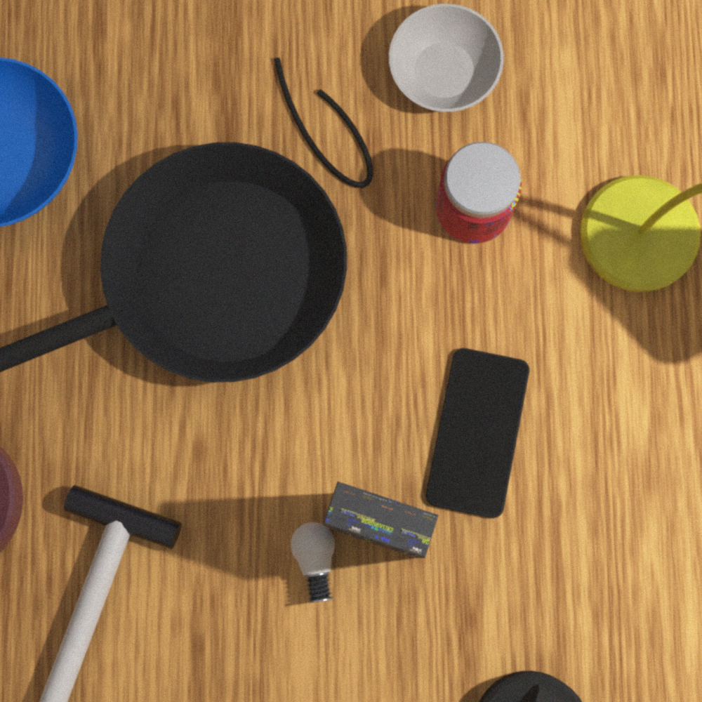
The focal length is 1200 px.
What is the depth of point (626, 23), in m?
1.245
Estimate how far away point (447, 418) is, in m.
1.169
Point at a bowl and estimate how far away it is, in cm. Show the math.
Pixel: (446, 57)
Edge pixels: (389, 57), (502, 57)
Size in pixels = 502 - 389 = 113 px
True size: about 11.4 cm
Depth = focal length * true size / size in pixels = 1200 * 11.4 / 113 = 121.1 cm
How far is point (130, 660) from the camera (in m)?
1.141
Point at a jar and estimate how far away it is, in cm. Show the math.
Pixel: (478, 192)
Edge pixels: (440, 180), (515, 205)
Size in pixels = sqrt((515 - 440)^2 + (205 - 180)^2) = 79 px
True size: about 7.4 cm
Depth = focal length * true size / size in pixels = 1200 * 7.4 / 79 = 112.4 cm
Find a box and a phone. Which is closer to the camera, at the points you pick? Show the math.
Box: pixel (380, 520), depth: about 98.7 cm
Phone: pixel (477, 433), depth: about 116.6 cm
Compare the depths: 98.7 < 116.6
Closer to the camera: box
